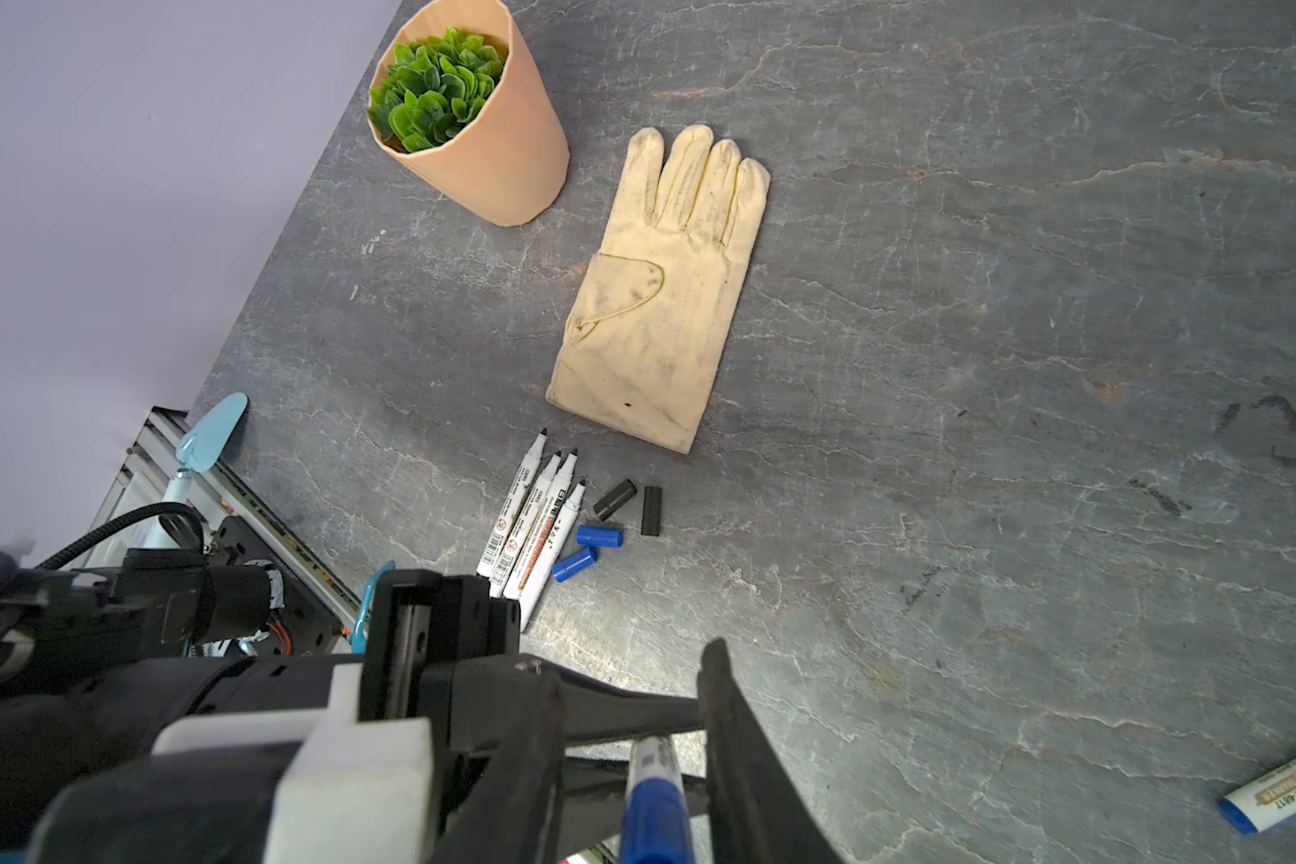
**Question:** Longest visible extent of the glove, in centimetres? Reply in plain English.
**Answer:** Around 24.6 cm, longest side.

